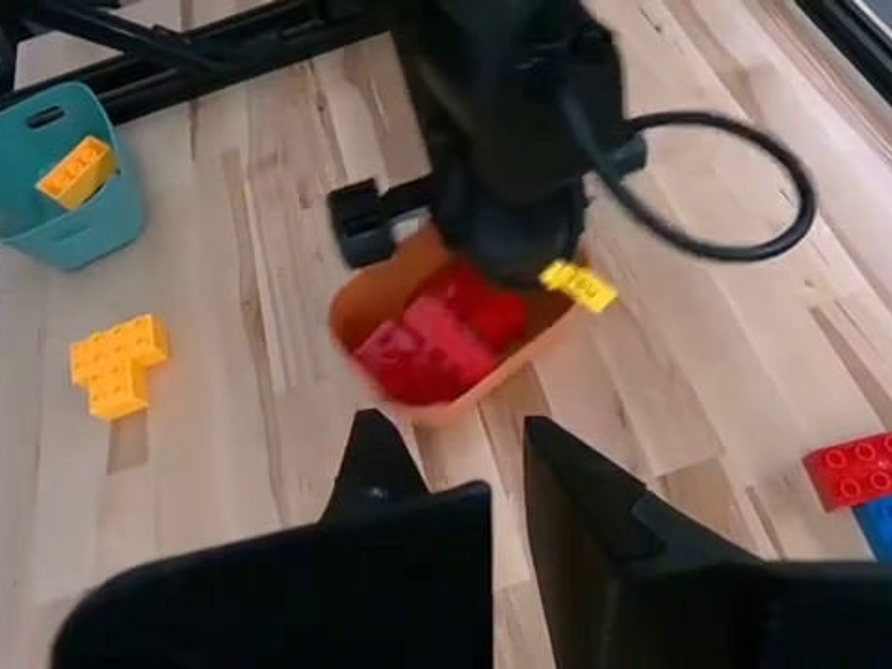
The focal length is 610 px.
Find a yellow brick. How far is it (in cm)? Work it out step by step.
Pixel: (118, 393)
Edges: (90, 393), (145, 387)
Span in pixels = √((145 - 90)² + (393 - 387)²) = 55 px
Physical span ≈ 3.6 cm
Distance = focal length · physical span / span in pixels = 610 · 3.6 / 55 = 39.9 cm
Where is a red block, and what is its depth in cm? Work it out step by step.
Pixel: (891, 463)
Edges: (872, 438), (886, 494)
Span in pixels = √((886 - 872)² + (494 - 438)²) = 58 px
Physical span ≈ 3.0 cm
Distance = focal length · physical span / span in pixels = 610 · 3.0 / 58 = 31.6 cm
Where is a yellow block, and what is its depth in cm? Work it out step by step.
Pixel: (80, 173)
Edges: (55, 198), (109, 147)
Span in pixels = √((109 - 55)² + (198 - 147)²) = 74 px
Physical span ≈ 6.3 cm
Distance = focal length · physical span / span in pixels = 610 · 6.3 / 74 = 51.9 cm
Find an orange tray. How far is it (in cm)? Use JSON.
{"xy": [370, 300], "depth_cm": 37.5}
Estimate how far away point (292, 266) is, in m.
0.466
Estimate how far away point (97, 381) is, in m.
0.420
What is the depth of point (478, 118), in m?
0.212
